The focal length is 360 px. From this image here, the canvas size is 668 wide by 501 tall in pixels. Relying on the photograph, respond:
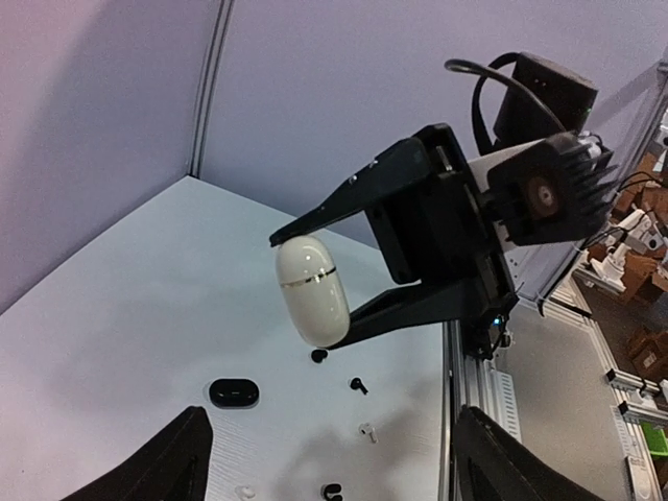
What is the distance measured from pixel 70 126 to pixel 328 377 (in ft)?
1.850

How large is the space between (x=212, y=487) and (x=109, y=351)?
24.0 cm

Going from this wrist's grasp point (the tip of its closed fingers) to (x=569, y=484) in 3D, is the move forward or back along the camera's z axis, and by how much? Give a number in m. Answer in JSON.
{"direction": "back", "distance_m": 0.041}

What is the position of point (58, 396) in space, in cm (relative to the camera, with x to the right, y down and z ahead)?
(-35.3, 19.6, 34.0)

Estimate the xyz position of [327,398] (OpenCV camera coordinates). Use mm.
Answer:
(-5, 223, 488)

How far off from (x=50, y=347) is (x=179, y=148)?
576 mm

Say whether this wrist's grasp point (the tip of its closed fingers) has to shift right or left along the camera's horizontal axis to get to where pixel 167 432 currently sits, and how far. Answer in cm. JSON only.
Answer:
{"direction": "left", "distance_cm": 4.2}

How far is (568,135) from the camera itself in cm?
9.6

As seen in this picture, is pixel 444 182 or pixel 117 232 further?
pixel 117 232

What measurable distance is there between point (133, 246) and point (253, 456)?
442mm

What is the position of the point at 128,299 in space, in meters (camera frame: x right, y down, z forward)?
(-0.328, 0.087, 0.511)

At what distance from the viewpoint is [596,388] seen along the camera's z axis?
0.660 m

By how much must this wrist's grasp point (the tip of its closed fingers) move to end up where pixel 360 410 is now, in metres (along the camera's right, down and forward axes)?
(0.044, 0.191, 0.393)

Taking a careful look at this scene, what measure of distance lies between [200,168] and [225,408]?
701 millimetres

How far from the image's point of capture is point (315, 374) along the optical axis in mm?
519

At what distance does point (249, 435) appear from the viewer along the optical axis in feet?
1.328

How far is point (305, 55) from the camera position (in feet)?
2.367

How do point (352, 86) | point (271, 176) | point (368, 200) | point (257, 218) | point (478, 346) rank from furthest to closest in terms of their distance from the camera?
point (271, 176), point (257, 218), point (352, 86), point (478, 346), point (368, 200)

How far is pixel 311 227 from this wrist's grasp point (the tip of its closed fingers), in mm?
88

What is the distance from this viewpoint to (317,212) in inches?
6.09

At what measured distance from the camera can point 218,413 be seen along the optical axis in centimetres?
41.5

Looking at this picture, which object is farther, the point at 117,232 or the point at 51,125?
the point at 117,232

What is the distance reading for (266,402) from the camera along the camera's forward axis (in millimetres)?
453

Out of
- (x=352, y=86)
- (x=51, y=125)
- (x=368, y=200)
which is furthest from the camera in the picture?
(x=352, y=86)

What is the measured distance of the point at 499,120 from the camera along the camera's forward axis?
20.6cm

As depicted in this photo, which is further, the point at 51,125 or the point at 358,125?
the point at 358,125

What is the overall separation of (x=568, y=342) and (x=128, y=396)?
0.980 meters
